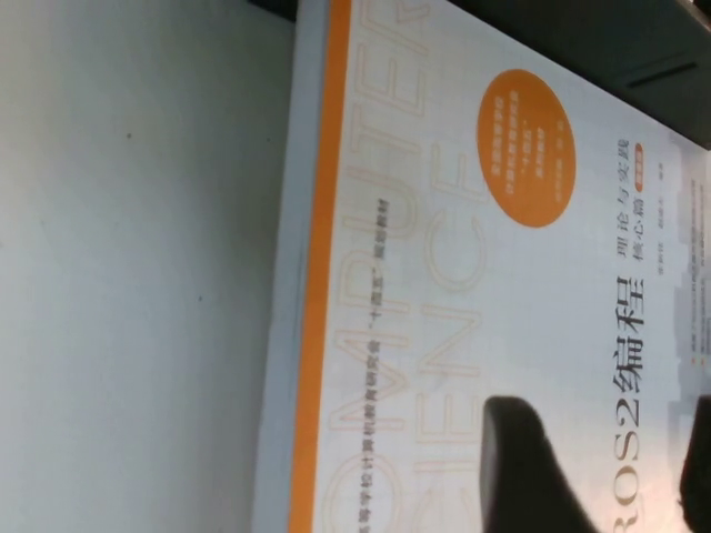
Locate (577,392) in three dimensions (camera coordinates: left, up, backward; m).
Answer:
(-0.075, -0.042, -0.228)

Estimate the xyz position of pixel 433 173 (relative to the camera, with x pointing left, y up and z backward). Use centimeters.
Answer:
(-2.3, 2.8, -19.7)

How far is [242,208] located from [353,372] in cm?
6.5

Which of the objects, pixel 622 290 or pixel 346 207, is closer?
pixel 346 207

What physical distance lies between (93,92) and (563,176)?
0.501 feet

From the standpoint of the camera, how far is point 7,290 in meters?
0.159

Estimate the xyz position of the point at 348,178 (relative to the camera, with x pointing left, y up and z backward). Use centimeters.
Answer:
(0.2, 2.4, -17.4)

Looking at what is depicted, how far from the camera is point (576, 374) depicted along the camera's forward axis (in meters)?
0.230

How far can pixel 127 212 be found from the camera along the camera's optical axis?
0.588 feet

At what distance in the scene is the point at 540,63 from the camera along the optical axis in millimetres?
224

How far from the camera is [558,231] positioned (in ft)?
0.757

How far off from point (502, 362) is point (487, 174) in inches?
2.33

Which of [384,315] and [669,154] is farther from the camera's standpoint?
[669,154]

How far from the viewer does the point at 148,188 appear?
184 mm

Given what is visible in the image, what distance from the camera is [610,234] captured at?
252 millimetres

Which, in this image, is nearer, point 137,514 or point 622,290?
point 137,514

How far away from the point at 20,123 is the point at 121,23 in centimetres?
4.1

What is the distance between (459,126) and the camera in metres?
0.205

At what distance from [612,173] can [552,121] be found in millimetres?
41

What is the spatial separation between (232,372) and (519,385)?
3.48 inches

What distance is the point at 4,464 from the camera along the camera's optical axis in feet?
0.507
